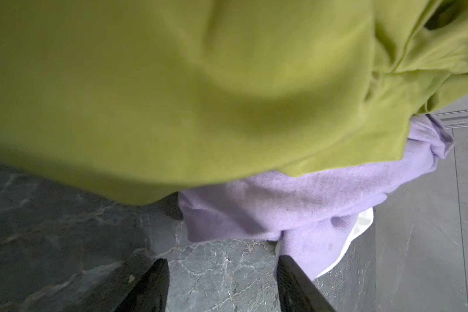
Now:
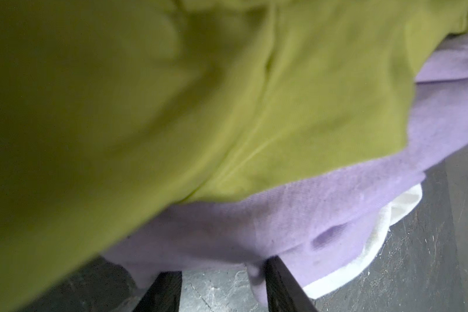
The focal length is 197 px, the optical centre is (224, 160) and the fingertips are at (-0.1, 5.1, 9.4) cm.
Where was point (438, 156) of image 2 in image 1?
[401, 180]
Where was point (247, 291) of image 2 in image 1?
[247, 271]
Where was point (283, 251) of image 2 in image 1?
[317, 221]
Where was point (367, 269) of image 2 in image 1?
[321, 281]
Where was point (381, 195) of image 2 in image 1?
[369, 198]
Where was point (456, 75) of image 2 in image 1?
[413, 136]
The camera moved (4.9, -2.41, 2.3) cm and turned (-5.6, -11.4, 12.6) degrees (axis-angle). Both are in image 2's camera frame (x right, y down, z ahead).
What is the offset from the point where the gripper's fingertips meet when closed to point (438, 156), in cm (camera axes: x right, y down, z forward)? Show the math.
In image 1: (401, 180)
Lens distortion: small
Corrected for the turn = (401, 180) rotated by (5.6, 11.4, -12.6) degrees = (488, 109)
Parallax in x = 488 − 438 = 50 px
Pixels from centre = 488 − 224 = 264 px
Depth = (focal length × move right − pixels from centre × move ahead) ÷ parallax = (197 × 4.9 − 264 × 2.3) ÷ 50 = (965.3 − 607.2) ÷ 50 = 358.1 ÷ 50 = 7.2 cm
Right of the camera = (x − centre x) × depth ÷ focal length = (438 − 224) × 7.2 ÷ 197 = 7.8 cm
Down from the camera = (y − centre y) × depth ÷ focal length = (156 − 160) × 7.2 ÷ 197 = -0.1 cm
From the fingertips = (right, down, depth) − fingertips = (7.8, -0.1, 7.2) − (-0.1, 5.1, 9.4) = (7.9, -5.2, -2.2) cm
Between the fingers? no
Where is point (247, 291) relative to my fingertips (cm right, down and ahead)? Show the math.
In image 1: (247, 271)
Lens distortion: small
Corrected for the turn = (247, 271) rotated by (5.6, 11.4, -12.6) degrees = (308, 240)
Parallax in x = 308 − 247 = 61 px
Pixels from centre = 308 − 224 = 84 px
Depth = (focal length × move right − pixels from centre × move ahead) ÷ parallax = (197 × 4.9 − 84 × 2.3) ÷ 61 = (965.3 − 193.2) ÷ 61 = 772.1 ÷ 61 = 12.7 cm
Right of the camera ≈ 1.5 cm
Down from the camera ≈ 7.9 cm
From the fingertips = (right, down, depth) − fingertips = (1.5, 7.9, 12.7) − (-0.1, 5.1, 9.4) = (1.6, 2.8, 3.3) cm
Between the fingers? no
